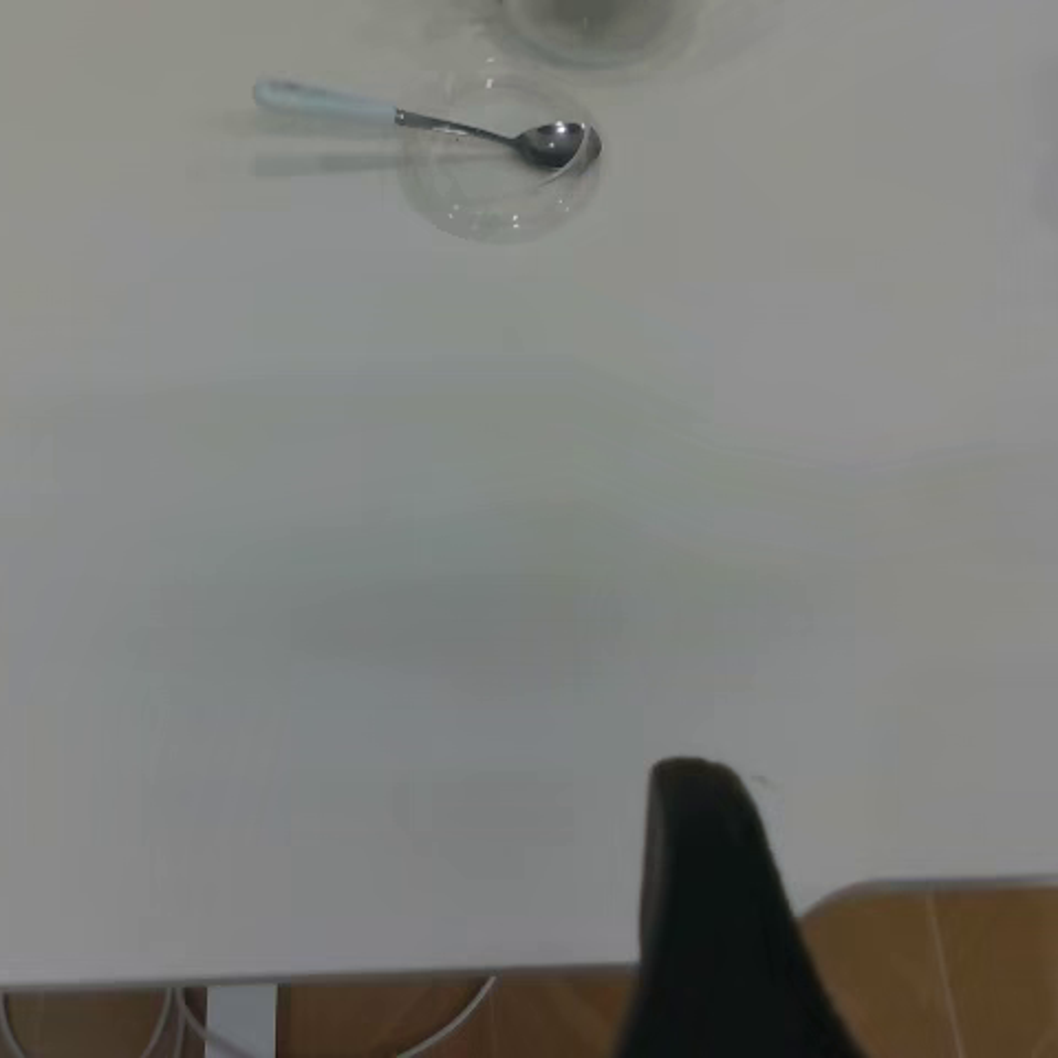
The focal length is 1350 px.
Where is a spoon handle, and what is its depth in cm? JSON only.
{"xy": [287, 98], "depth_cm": 59.6}
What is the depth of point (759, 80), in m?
0.60
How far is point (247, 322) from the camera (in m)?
0.56
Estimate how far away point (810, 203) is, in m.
0.57
